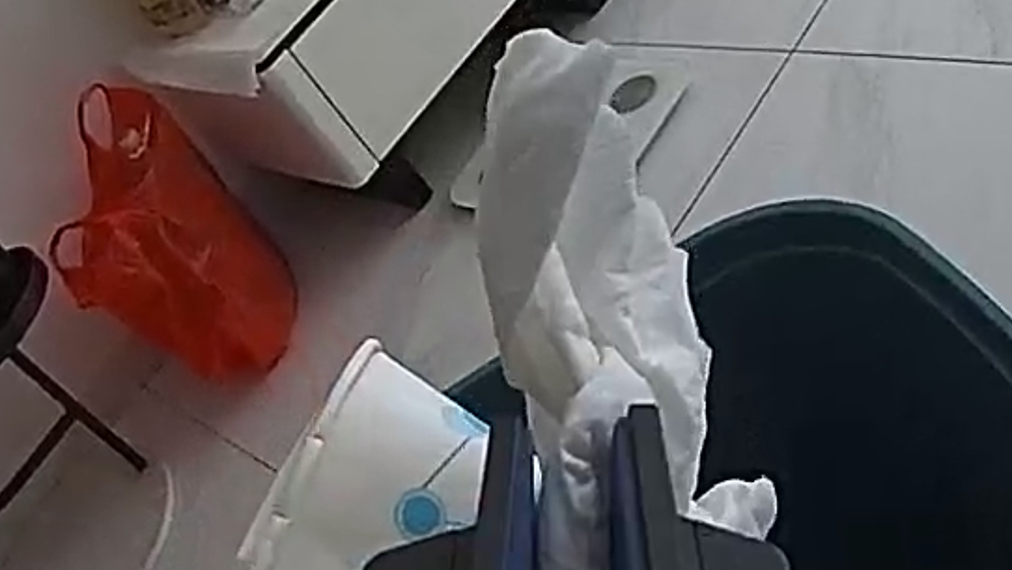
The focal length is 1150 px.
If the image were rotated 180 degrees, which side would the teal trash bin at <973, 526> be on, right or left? left
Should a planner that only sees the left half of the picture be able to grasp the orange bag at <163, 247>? yes
